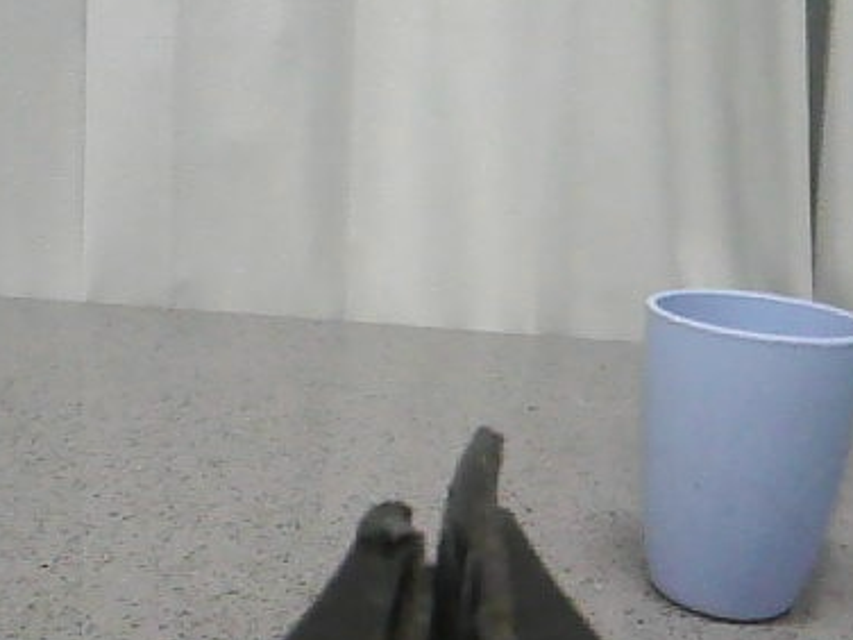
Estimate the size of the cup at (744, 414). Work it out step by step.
True span ≈ 12.3 cm
Endpoints: (710, 613), (766, 294)
Span in pixels = √((766 − 710)² + (613 − 294)²) = 324 px
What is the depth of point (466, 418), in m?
0.604
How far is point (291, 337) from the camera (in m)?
0.750
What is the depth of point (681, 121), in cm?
77.7
